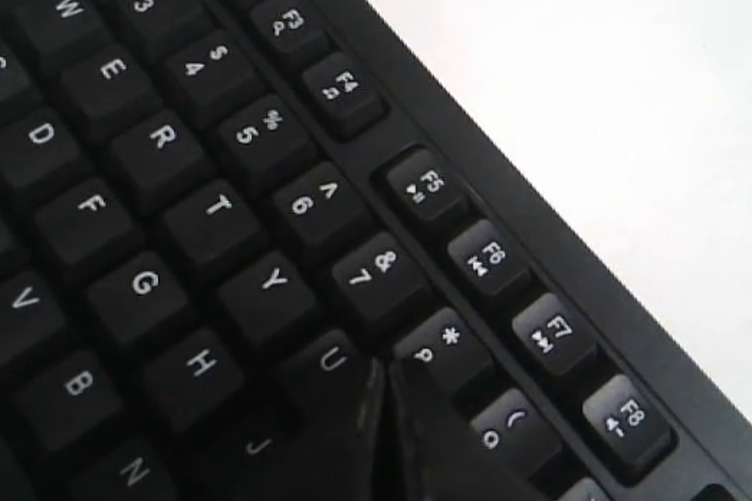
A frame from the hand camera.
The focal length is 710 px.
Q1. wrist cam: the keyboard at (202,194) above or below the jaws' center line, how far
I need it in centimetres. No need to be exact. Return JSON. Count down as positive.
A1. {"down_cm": -4}

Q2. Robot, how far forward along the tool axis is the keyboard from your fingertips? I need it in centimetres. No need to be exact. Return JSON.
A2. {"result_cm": 3}

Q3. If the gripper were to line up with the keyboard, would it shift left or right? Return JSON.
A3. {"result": "left"}

